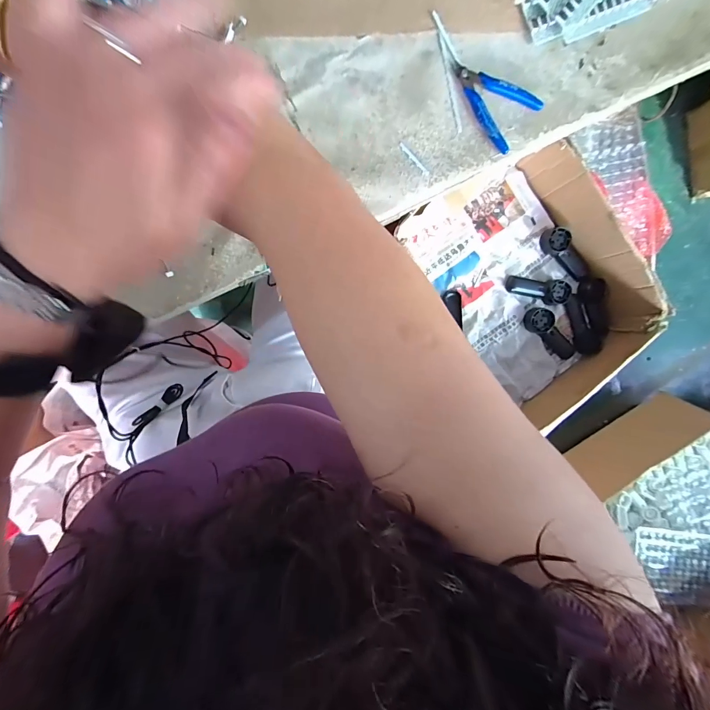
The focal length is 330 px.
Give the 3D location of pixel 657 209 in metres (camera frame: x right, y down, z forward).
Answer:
(0.838, -0.402, 0.926)

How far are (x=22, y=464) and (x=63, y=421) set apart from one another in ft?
0.462

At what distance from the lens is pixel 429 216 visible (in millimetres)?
749

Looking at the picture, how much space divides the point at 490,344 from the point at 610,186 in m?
0.594

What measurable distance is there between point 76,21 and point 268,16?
0.340 metres

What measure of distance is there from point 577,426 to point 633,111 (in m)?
1.104

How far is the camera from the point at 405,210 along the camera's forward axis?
423mm

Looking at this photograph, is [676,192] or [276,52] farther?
[676,192]

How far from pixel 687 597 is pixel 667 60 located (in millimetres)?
1369

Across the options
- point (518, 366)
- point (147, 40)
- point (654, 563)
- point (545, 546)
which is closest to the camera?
point (545, 546)

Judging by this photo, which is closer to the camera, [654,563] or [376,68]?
[376,68]

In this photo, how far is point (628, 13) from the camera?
1.432 feet

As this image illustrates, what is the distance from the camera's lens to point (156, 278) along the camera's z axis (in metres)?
0.372

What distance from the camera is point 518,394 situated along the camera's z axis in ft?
2.589

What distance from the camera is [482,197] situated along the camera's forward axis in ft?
2.530

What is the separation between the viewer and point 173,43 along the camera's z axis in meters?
0.164

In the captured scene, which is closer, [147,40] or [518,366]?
[147,40]

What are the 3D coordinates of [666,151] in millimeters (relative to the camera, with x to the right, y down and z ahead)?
(1232, -808, 1322)

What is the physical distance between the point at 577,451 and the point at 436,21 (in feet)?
4.356

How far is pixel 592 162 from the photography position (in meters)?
0.881

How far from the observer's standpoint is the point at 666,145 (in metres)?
1.313

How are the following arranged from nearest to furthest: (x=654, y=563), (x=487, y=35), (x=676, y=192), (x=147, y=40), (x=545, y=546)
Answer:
(x=545, y=546)
(x=147, y=40)
(x=487, y=35)
(x=654, y=563)
(x=676, y=192)

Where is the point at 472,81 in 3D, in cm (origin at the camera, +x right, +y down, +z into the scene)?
(14.8, -34.3, 41.9)
